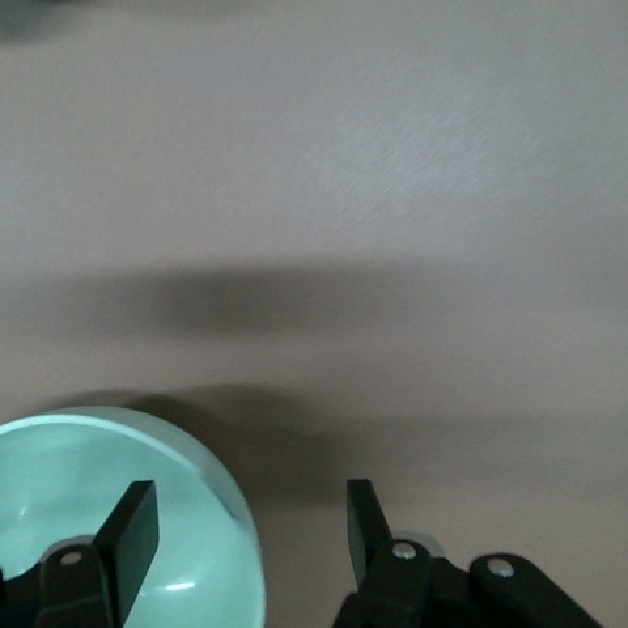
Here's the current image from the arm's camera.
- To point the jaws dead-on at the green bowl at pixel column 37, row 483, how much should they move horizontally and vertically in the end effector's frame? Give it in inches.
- 3.9 inches to the left, then 0.8 inches down
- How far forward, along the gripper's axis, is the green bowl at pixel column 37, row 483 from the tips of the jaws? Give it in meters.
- 0.058 meters
